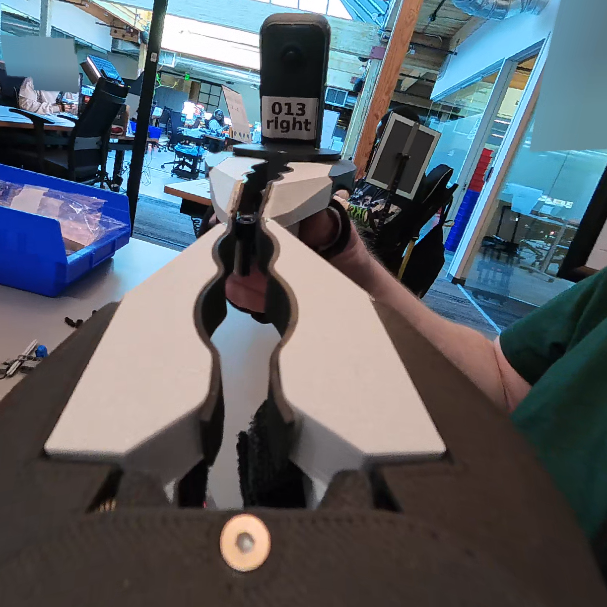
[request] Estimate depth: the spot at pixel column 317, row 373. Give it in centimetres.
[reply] 7.9 centimetres
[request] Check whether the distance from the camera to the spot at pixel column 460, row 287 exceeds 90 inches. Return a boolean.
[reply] True
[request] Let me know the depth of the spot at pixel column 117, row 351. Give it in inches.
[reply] 3.1 inches
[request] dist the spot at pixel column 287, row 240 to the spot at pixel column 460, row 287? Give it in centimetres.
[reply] 443.1 centimetres
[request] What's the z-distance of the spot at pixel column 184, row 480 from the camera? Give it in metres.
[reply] 0.284 metres
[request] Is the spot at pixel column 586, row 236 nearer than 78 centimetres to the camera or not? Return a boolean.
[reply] True
